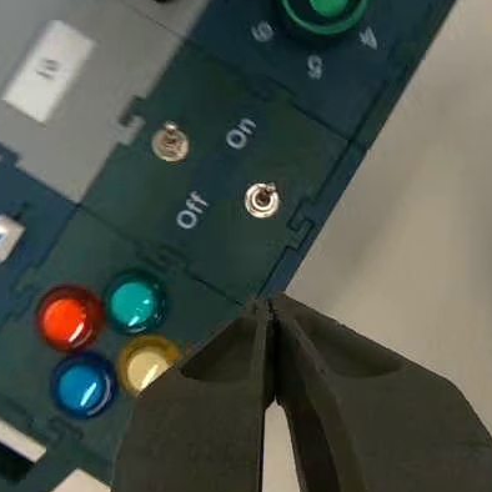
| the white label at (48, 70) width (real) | 2.7 cm. |
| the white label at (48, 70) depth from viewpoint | 27.3 cm. |
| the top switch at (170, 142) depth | 27.2 cm. |
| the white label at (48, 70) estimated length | 5.0 cm. |
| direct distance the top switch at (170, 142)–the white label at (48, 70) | 7.2 cm. |
